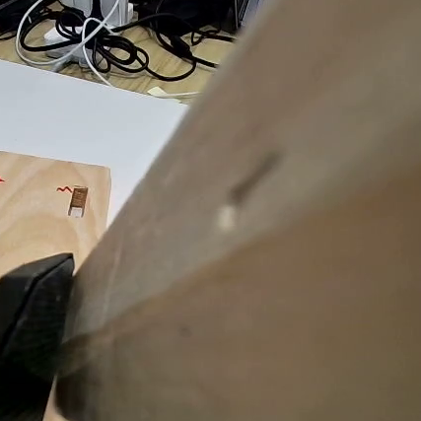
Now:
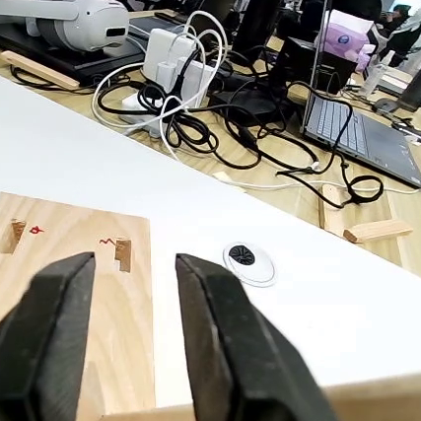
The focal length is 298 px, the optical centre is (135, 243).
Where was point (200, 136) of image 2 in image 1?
[128, 55]
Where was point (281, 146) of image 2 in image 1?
[217, 48]
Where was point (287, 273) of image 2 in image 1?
hidden
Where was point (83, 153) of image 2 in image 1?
[16, 99]
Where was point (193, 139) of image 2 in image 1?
[122, 60]
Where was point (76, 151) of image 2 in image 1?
[9, 99]
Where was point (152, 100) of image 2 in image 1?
[72, 27]
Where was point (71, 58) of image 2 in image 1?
out of view
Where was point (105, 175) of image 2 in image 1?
[42, 115]
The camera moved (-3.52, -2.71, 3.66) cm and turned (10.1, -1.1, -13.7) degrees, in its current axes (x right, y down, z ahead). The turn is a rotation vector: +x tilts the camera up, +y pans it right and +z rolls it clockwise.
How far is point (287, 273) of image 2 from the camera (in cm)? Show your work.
Match in image 1: hidden, so can't triangulate
Depth ≈ 26.6 cm
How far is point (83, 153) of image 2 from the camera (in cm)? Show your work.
Match in image 1: (16, 99)
Lens distortion: small
With the camera's turn undone = (16, 99) rotated by (-10.1, 1.1, 13.7) degrees = (59, 139)
Parallax in x = 59 − 83 = -24 px
Pixels from centre = 59 − 135 = -76 px
Depth = (focal length × move right − pixels from centre × move ahead) ÷ parallax = (298 × (-3.52) − (-76) × 3.66) ÷ (-24) = (-1048.96 − (-278.16)) ÷ (-24) = -770.8 ÷ (-24) = 32.1 cm
